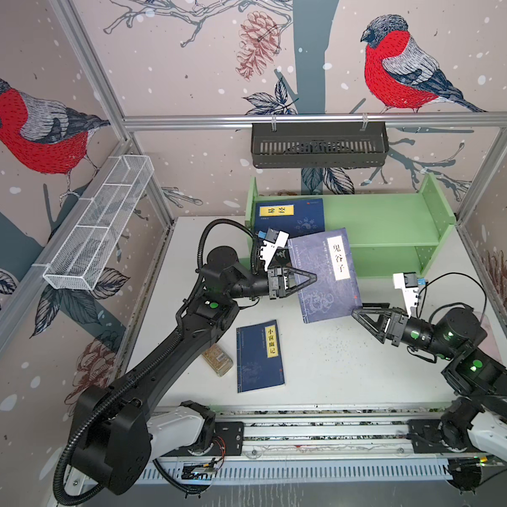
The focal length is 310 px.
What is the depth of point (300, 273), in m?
0.653
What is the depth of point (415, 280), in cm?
61.6
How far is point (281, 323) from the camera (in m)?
0.932
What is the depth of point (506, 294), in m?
1.004
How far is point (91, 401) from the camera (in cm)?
40.7
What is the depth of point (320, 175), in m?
1.140
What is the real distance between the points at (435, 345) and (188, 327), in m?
0.460
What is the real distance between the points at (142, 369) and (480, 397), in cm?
56.1
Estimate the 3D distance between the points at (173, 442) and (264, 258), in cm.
37.7
